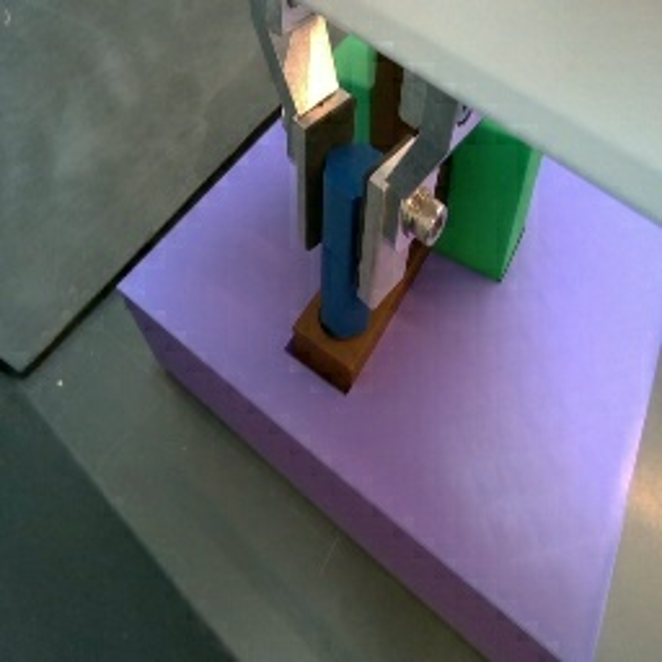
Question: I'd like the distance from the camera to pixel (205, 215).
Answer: 233 millimeters

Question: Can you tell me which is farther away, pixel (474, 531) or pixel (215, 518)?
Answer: Pixel (215, 518)

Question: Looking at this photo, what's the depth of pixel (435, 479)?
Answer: 145 millimeters

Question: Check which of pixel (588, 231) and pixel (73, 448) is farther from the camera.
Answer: Pixel (73, 448)

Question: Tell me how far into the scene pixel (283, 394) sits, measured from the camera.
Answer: 170 millimeters

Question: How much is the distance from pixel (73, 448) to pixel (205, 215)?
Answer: 127 millimeters

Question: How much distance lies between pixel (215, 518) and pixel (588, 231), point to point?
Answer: 211 millimeters

